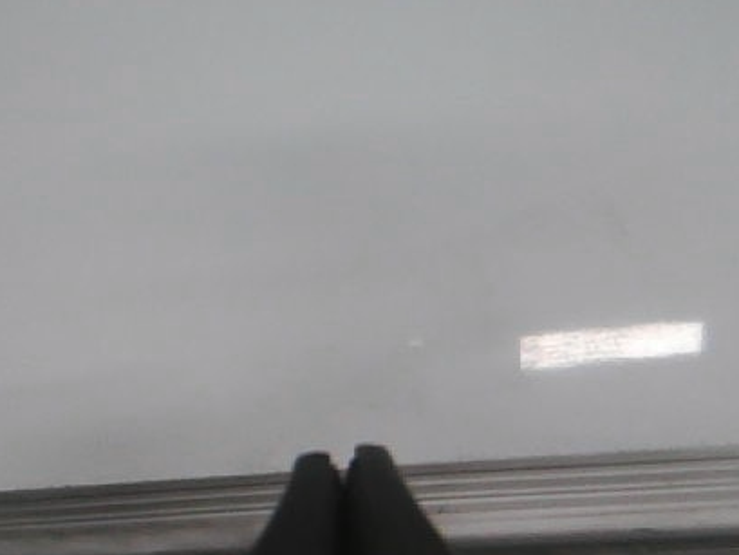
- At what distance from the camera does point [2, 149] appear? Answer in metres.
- approx. 0.217 metres
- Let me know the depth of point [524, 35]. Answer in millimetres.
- approx. 201 millimetres
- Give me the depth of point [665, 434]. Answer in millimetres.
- approx. 200 millimetres
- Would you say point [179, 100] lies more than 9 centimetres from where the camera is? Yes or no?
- yes
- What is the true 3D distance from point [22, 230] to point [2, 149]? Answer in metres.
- approx. 0.021 metres
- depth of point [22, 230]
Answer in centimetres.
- approx. 21.7 centimetres
